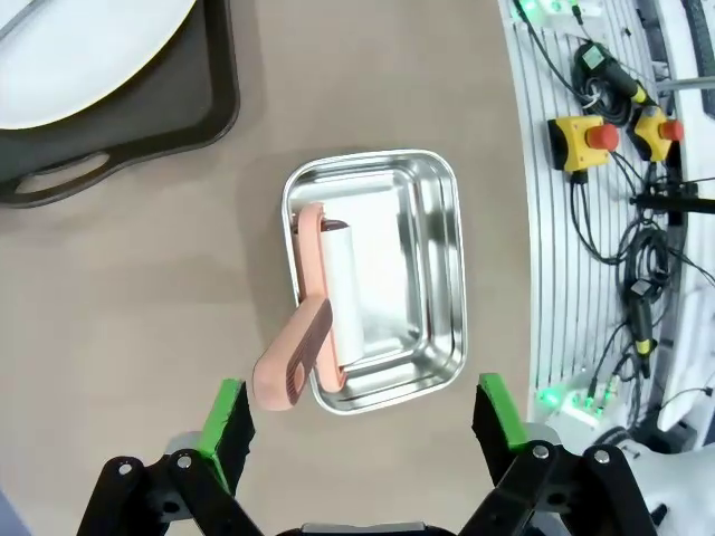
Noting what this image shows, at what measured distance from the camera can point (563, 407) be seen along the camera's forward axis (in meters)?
0.62

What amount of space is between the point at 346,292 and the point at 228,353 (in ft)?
0.37

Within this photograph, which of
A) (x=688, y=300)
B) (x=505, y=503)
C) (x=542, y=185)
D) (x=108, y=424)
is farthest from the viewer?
(x=688, y=300)

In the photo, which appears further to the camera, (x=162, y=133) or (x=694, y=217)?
(x=694, y=217)

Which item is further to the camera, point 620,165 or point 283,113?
point 620,165

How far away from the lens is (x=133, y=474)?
0.282ft

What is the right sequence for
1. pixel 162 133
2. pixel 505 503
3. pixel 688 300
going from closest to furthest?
pixel 505 503
pixel 162 133
pixel 688 300

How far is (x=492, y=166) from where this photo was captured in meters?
0.35

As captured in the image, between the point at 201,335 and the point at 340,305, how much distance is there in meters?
0.12

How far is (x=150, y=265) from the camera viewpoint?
0.918ft

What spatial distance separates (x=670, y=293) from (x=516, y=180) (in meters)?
0.63

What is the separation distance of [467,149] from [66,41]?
1.148 ft

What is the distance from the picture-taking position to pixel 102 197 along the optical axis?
25.9 centimetres

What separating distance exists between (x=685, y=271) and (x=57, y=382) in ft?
3.42

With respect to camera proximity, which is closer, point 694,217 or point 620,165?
point 620,165

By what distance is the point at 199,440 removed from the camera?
10.4 cm

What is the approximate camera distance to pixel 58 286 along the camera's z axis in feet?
0.84

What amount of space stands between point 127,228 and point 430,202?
234 millimetres

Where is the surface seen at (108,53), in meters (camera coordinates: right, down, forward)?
(-0.179, -0.160, 0.223)

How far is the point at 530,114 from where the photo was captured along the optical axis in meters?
0.53

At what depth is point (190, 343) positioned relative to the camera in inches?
11.80

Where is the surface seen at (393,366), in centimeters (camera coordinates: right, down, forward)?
(3.1, 7.9, 34.0)

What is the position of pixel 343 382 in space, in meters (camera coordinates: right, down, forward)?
(-0.010, 0.079, 0.291)
